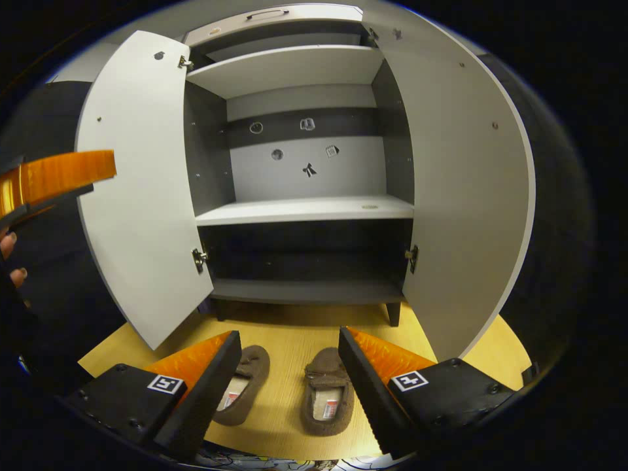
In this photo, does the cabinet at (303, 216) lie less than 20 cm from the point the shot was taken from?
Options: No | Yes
No
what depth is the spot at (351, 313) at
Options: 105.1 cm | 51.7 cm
51.7 cm
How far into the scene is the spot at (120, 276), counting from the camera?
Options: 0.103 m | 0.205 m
0.205 m
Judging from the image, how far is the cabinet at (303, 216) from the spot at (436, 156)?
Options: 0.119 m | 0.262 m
0.262 m
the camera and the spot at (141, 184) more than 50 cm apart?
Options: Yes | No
No
